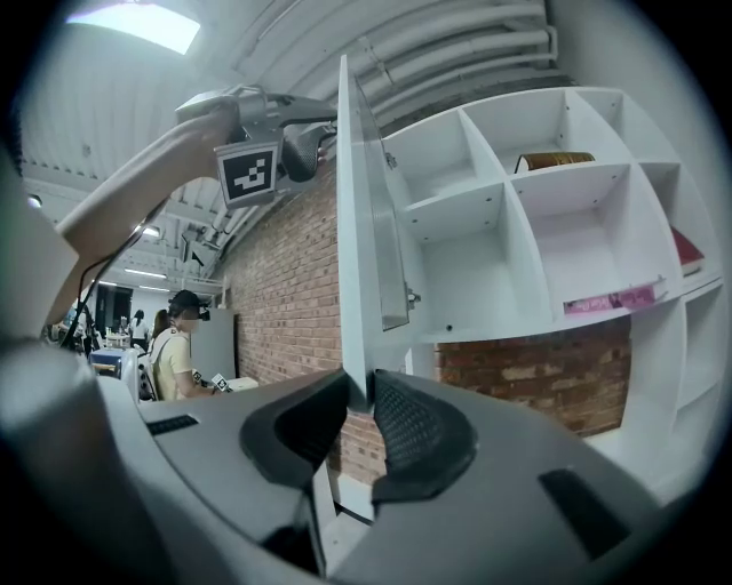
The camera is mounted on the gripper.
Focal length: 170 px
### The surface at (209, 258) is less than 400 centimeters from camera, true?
yes

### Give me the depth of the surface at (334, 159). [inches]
Roughly 44.8 inches from the viewpoint.

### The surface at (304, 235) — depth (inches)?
The depth is 46.4 inches.

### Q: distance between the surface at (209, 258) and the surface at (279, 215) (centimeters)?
I'd say 219.1 centimeters.

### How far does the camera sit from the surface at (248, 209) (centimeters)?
151.2 centimeters, roughly.

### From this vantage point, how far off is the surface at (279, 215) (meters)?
Somewhere near 1.475 meters.

